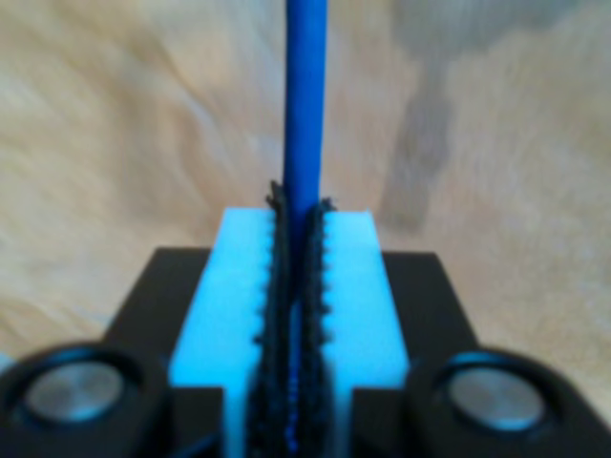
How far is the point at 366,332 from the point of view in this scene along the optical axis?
0.250ft

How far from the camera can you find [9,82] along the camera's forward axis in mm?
161

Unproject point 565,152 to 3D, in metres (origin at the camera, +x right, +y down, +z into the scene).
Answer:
(0.062, -0.018, 0.144)

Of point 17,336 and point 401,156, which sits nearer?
point 401,156

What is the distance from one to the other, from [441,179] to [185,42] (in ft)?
0.246

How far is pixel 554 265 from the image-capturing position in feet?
0.526

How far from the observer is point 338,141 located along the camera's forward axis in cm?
15.5

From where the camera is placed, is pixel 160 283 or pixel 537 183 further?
pixel 537 183

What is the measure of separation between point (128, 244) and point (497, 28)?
12.3cm

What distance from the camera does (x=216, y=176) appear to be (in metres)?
0.167

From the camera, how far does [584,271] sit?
15.9 centimetres

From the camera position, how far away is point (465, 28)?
13.4 centimetres

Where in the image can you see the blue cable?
(304, 114)

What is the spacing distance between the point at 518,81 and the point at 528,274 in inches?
2.17

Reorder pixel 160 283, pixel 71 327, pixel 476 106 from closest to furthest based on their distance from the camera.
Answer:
pixel 160 283, pixel 476 106, pixel 71 327

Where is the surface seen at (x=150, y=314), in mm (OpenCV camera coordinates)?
(-22, 12, 79)

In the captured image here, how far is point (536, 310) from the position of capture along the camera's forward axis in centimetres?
16.9

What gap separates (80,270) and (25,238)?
0.020 meters
